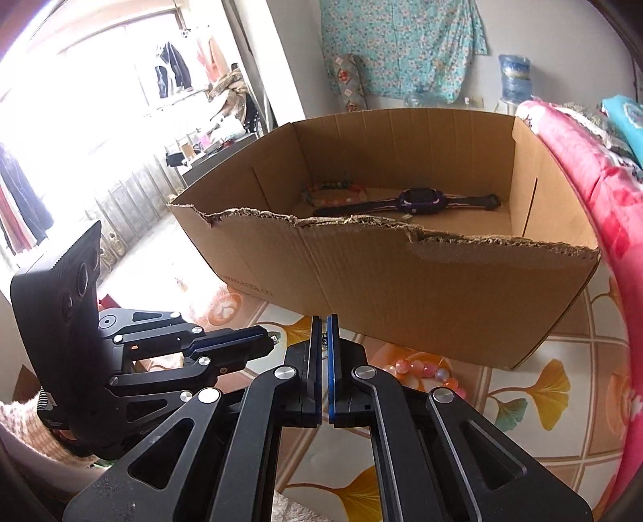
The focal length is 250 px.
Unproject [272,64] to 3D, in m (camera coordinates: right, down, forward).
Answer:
(-0.395, -1.409, 1.280)

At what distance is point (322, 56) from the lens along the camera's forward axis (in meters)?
1.48

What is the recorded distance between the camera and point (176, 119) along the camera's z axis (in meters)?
1.80

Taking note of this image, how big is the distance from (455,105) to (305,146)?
5.917 ft

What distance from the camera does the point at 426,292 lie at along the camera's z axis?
4.24 inches

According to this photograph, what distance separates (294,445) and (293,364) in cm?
9.5

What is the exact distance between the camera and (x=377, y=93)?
1.62 meters

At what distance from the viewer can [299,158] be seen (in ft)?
1.09

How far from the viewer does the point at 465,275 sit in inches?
3.48

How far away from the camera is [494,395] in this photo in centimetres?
11.5

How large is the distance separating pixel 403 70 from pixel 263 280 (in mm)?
2023

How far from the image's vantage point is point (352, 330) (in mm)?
182

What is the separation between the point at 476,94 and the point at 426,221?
6.174 ft

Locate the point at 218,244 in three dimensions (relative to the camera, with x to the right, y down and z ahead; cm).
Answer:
(-8.6, -1.6, 18.0)

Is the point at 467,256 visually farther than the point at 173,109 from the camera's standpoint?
No

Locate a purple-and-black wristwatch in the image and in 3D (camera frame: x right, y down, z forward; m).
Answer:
[418,199], at (0.099, -0.074, 0.256)

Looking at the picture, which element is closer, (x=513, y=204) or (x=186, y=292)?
(x=513, y=204)

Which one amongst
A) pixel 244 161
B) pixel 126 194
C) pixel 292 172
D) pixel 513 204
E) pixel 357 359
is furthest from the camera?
pixel 126 194
